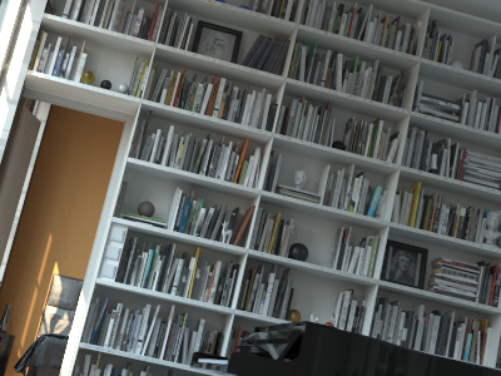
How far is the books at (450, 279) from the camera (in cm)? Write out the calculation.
Endpoints: (429, 279), (477, 280)
Real span ≈ 30.9 cm
Apparent span = √((477 - 429)² + (280 - 279)²) = 48 px
Focal length ≈ 1110 px
Depth = focal length · real span / apparent span = 1110 · 30.9 / 48 = 714.6 cm
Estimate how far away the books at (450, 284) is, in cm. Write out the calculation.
Endpoints: (427, 283), (478, 286)
Real span ≈ 33.3 cm
Apparent span = √((478 - 427)² + (286 - 283)²) = 51 px
Depth = focal length · real span / apparent span = 1110 · 33.3 / 51 = 724.8 cm
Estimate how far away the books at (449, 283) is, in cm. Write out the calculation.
Endpoints: (428, 283), (476, 288)
Real span ≈ 31.0 cm
Apparent span = √((476 - 428)² + (288 - 283)²) = 48 px
Depth = focal length · real span / apparent span = 1110 · 31.0 / 48 = 716.9 cm
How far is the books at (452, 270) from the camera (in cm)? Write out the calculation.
Endpoints: (432, 268), (477, 274)
Real span ≈ 29.6 cm
Apparent span = √((477 - 432)² + (274 - 268)²) = 45 px
Depth = focal length · real span / apparent span = 1110 · 29.6 / 45 = 730.1 cm
